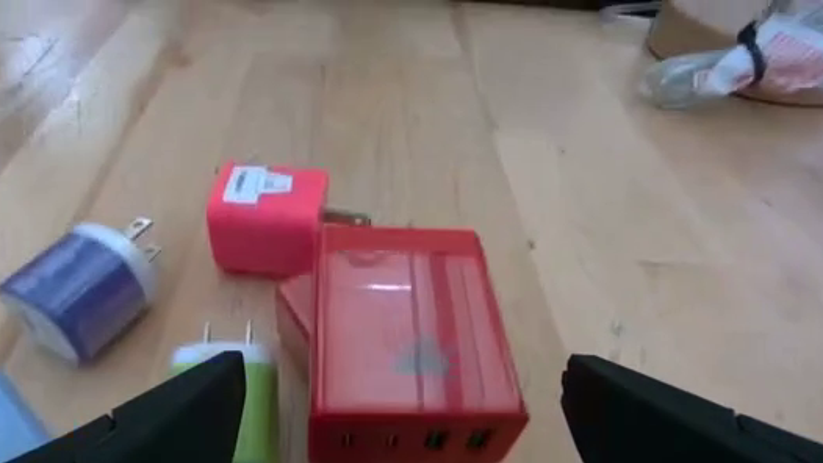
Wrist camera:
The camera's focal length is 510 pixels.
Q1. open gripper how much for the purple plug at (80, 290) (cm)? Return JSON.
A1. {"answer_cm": 4.3}

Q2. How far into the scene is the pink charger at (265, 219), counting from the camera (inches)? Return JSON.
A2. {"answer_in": 6.9}

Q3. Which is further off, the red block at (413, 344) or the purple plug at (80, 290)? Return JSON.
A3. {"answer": "purple plug"}

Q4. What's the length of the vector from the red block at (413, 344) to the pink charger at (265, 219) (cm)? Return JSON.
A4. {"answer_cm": 8.3}

